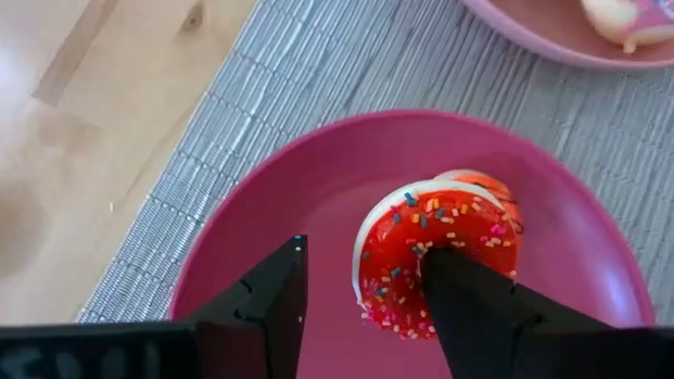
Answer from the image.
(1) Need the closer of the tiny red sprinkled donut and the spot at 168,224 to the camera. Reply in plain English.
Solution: The tiny red sprinkled donut is closer to the camera.
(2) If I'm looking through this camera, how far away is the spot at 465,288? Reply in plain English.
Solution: Somewhere near 79 millimeters.
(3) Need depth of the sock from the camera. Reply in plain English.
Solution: I can't see the sock here.
